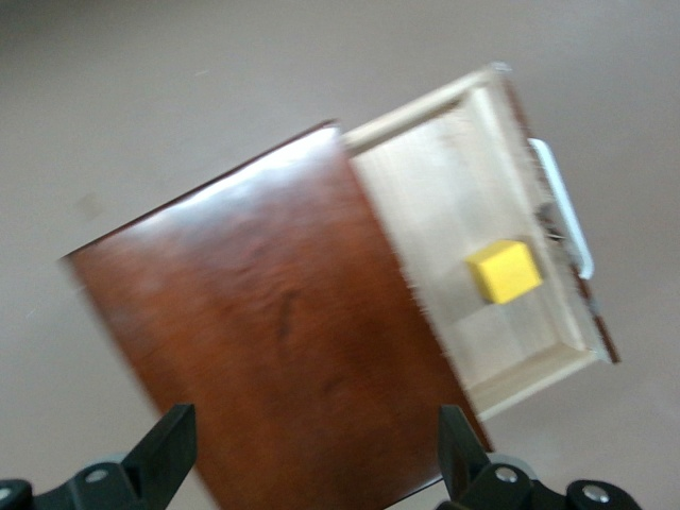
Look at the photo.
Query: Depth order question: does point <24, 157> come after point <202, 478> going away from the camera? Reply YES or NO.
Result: YES
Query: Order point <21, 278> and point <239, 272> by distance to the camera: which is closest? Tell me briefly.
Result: That's point <239, 272>.
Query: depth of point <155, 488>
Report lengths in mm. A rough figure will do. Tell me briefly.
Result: Its depth is about 121 mm.
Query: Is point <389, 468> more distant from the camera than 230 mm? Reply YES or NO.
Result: YES
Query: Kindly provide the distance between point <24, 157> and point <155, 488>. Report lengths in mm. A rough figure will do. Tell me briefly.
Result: Roughly 573 mm.
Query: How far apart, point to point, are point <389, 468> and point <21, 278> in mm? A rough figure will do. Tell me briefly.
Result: Close to 527 mm.
